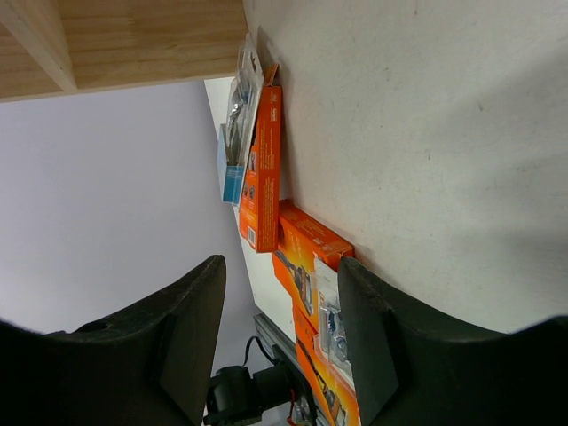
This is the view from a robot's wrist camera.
How far is the spot at pixel 298,346 from me, looking through this camera? (in inches) No need to be exact. Don't use digits. Seventeen inches
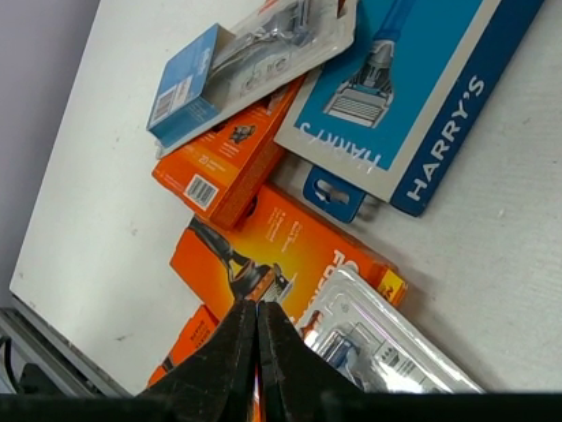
How far is the spot at pixel 348,305 from me, looking through this camera? (in inches) No need to be exact. Don't use digits. Twelve inches
